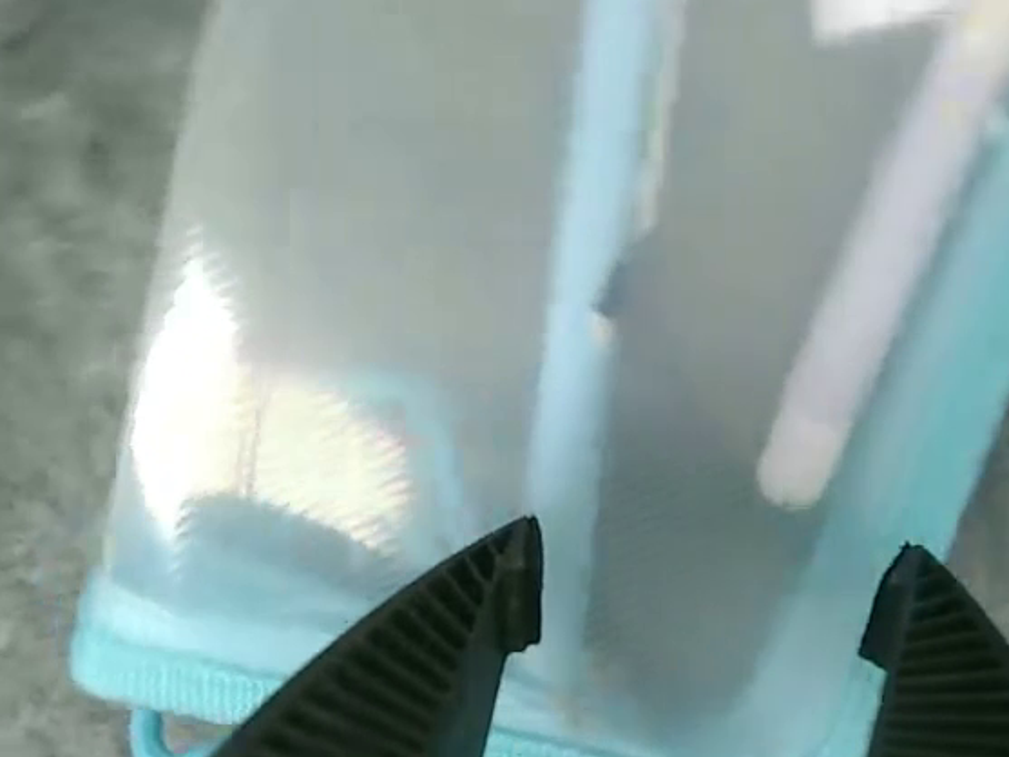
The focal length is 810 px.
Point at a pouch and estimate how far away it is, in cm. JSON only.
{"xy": [415, 348], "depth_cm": 13.7}
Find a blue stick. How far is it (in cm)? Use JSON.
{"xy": [600, 258], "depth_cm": 13.4}
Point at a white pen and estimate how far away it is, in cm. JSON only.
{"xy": [872, 310], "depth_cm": 13.7}
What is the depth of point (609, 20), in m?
0.124
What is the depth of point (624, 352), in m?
0.138
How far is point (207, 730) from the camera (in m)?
0.157
